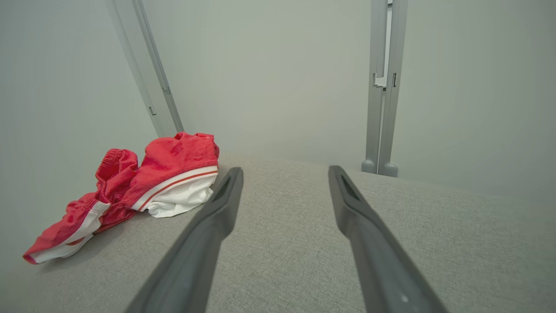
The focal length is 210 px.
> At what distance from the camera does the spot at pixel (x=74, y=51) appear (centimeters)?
64.9 centimeters.
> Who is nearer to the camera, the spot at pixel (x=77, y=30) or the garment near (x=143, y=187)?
The garment near (x=143, y=187).
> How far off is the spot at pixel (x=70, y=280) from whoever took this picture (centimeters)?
27.6 centimeters.
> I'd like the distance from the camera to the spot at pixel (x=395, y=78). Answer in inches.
21.8 inches.
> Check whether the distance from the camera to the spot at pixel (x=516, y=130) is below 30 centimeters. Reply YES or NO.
NO.
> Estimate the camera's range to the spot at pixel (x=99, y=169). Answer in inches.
14.7 inches.
